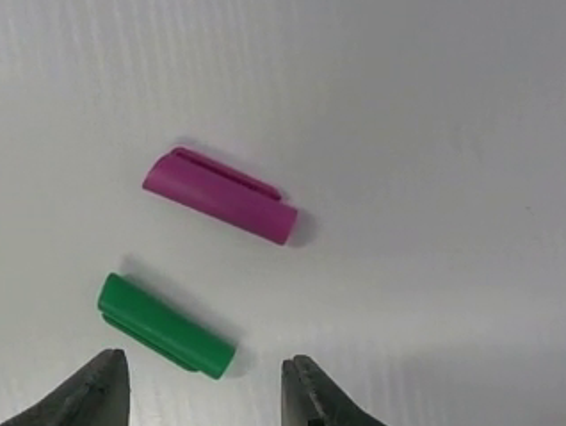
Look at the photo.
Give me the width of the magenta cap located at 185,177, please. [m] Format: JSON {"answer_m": 0.014}
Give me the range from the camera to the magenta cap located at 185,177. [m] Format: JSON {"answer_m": 0.189}
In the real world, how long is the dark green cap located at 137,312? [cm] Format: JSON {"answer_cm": 4.0}
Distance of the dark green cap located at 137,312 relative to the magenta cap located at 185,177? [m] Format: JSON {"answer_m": 0.040}
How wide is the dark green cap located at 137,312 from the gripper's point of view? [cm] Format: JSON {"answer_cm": 1.3}
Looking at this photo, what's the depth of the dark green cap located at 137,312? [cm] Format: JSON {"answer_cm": 19.6}
